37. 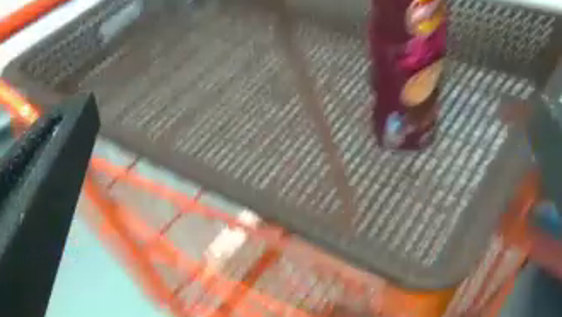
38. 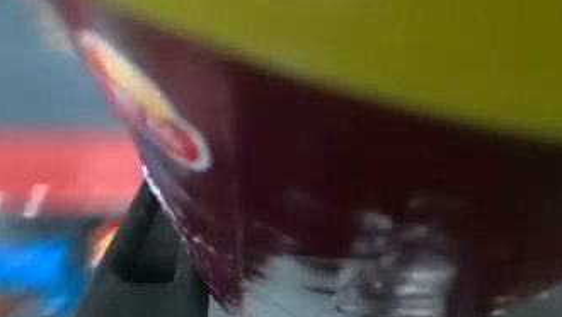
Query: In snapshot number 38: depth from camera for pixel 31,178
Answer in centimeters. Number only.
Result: 28.2
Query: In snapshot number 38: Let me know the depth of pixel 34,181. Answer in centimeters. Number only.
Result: 28.3
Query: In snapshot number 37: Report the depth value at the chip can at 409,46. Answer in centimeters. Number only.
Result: 44.1
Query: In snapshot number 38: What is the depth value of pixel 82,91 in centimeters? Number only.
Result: 28.2
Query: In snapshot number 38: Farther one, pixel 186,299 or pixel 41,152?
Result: pixel 41,152
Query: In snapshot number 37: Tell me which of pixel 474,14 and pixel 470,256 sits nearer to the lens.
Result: pixel 470,256
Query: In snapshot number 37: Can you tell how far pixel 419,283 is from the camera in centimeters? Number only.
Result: 38.8
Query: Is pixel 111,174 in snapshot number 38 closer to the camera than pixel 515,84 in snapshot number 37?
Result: Yes.
